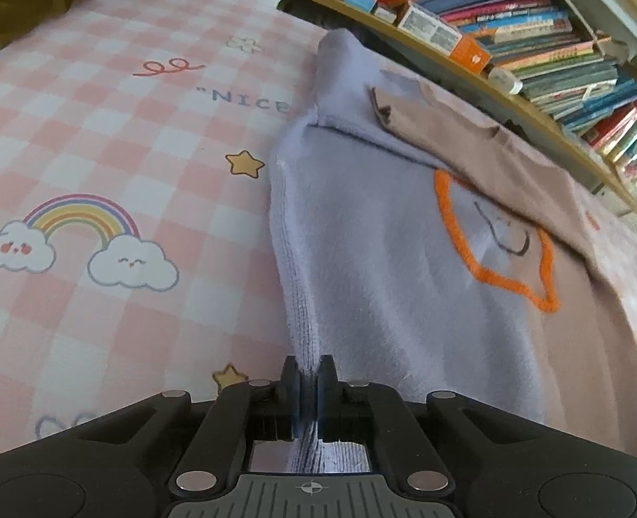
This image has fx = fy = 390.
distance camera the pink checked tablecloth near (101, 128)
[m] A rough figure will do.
0.21m.
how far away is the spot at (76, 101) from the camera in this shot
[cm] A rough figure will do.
22cm.
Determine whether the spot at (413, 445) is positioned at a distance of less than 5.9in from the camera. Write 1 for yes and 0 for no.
1
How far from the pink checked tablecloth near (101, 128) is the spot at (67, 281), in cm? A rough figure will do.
11cm.
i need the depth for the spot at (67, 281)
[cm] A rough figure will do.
15cm.
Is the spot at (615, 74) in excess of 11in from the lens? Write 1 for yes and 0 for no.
1
